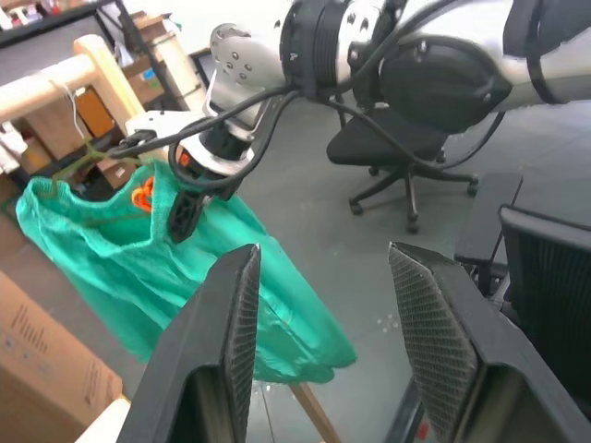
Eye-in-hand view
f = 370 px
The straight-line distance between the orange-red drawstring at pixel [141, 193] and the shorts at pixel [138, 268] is 71 mm.
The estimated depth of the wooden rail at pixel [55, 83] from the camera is 348 mm.
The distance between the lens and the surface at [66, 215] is 348 mm.
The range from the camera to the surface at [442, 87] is 238 mm.
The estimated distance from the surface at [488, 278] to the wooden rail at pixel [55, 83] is 677 mm.
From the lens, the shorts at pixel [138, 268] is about 340 mm away.
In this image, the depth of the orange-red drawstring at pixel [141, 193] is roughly 349 mm.
